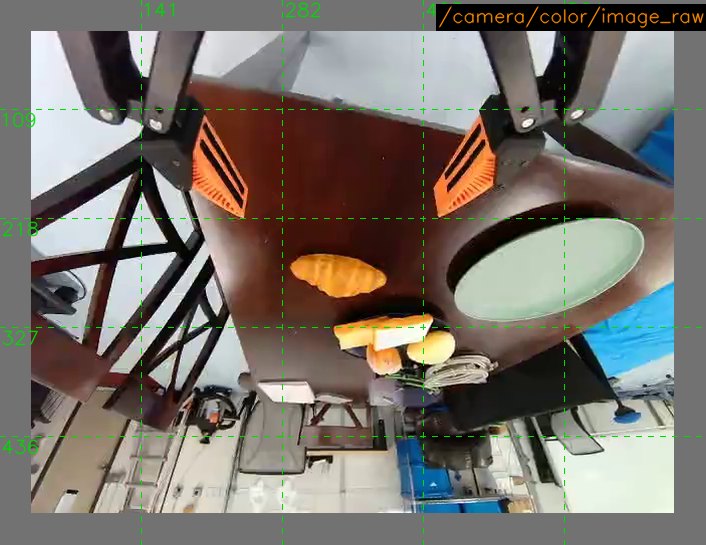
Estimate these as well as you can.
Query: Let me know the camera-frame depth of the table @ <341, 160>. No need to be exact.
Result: 0.24 meters
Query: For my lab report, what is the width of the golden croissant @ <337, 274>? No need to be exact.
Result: 0.06 meters
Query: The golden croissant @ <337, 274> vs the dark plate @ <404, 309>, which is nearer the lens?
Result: the golden croissant
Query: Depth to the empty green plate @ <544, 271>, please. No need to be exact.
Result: 0.35 meters
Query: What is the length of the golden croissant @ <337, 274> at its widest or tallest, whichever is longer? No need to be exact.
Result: 0.14 meters
